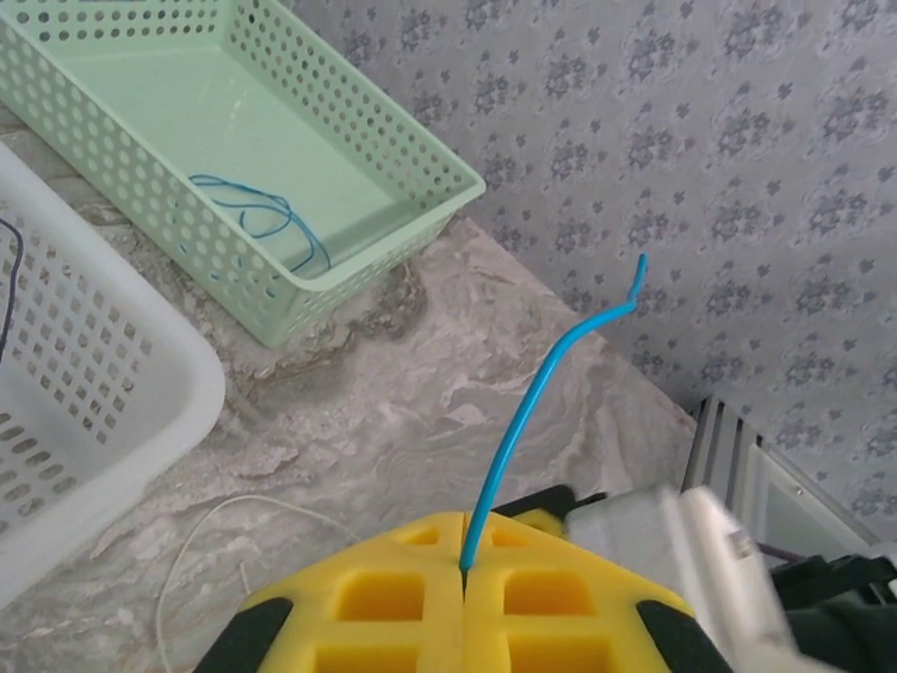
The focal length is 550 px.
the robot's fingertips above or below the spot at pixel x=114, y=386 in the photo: Below.
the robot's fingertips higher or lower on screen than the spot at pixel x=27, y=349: Lower.
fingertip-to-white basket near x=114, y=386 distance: 9.3 in.
